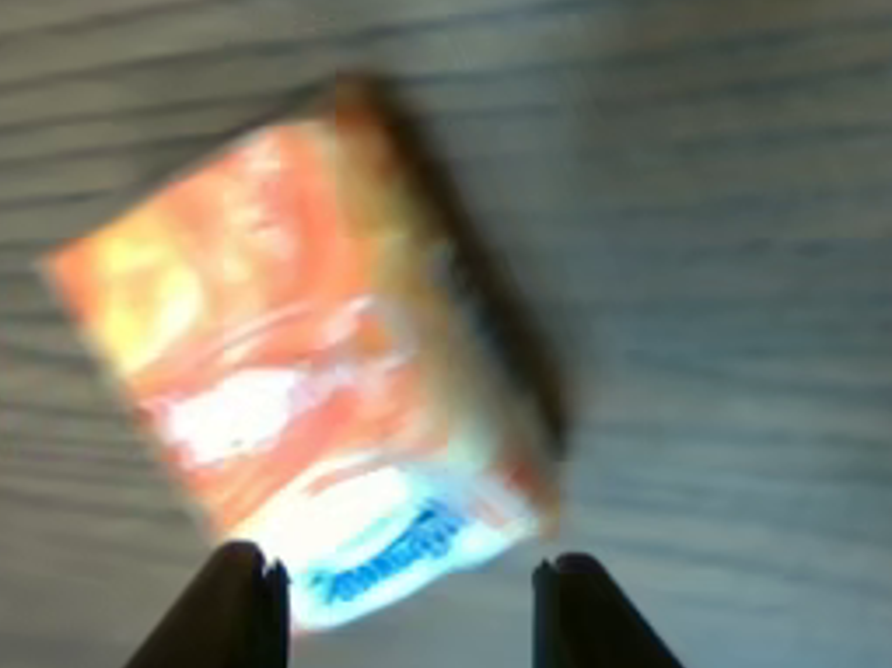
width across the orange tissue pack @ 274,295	5.4 centimetres
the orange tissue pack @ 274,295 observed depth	16.2 centimetres
